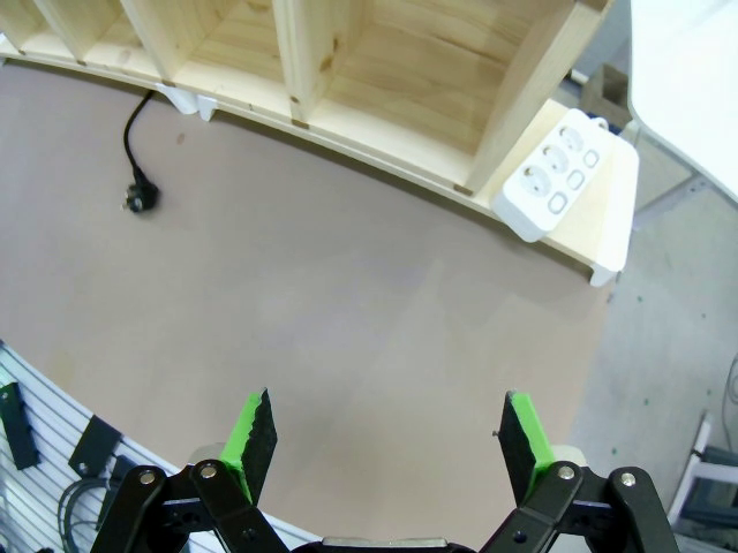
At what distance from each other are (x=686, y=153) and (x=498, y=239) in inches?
17.52

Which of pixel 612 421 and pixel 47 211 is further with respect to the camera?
pixel 612 421

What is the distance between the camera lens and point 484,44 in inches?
16.89

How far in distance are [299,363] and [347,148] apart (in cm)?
24.0

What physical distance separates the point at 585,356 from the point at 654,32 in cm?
73.7

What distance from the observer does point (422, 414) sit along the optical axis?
17.24 inches

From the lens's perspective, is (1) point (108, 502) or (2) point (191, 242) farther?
(1) point (108, 502)

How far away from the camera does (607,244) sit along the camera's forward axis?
0.435 meters

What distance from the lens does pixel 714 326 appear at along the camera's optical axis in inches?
56.47

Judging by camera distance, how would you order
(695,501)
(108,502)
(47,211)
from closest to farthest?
(47,211), (108,502), (695,501)

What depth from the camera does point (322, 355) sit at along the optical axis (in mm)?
444

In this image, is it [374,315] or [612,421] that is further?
[612,421]

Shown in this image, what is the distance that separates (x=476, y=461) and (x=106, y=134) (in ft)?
2.113

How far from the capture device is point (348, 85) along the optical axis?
43.9cm

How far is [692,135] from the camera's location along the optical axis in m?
0.574

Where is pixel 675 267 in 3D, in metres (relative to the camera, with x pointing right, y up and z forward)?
(1.313, 0.077, 1.472)

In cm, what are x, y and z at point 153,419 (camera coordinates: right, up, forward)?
(-24.3, -15.1, 41.3)

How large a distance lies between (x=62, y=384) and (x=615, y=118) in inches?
77.01

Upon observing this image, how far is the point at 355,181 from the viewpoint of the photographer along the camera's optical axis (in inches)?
19.32

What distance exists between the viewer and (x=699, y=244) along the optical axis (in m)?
1.514

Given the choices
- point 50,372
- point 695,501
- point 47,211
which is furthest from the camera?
point 695,501

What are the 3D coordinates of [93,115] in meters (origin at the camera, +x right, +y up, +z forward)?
(-0.410, 0.253, 0.491)

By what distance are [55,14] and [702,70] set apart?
1.189m
